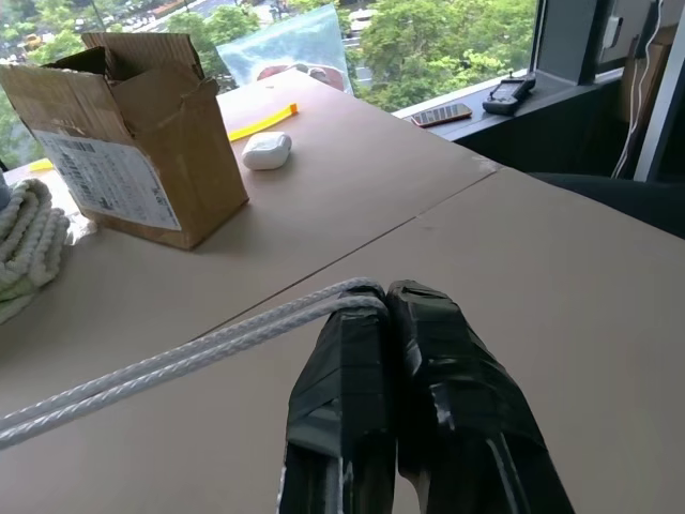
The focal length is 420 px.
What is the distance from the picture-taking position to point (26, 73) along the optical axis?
29.1 cm

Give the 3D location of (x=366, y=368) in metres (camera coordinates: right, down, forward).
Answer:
(0.004, 0.017, 0.064)

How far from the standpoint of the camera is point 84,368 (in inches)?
10.10

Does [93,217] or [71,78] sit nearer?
[71,78]

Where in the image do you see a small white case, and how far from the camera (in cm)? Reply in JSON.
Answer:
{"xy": [264, 151], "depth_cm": 42.2}

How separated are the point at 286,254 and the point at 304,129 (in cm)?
24.0

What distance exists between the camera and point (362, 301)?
81 millimetres

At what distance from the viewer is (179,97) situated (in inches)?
12.82

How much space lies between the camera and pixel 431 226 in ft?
1.01

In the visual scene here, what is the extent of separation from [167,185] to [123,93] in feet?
0.23

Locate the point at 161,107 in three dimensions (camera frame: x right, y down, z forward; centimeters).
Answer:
(-13.1, -11.3, 31.0)

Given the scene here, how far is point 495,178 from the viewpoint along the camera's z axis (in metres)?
0.34

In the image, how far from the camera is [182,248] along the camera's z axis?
34.6 cm

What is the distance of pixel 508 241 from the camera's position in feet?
0.92

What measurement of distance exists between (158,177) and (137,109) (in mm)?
48

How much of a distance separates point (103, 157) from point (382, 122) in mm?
292

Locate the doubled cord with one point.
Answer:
(214, 349)
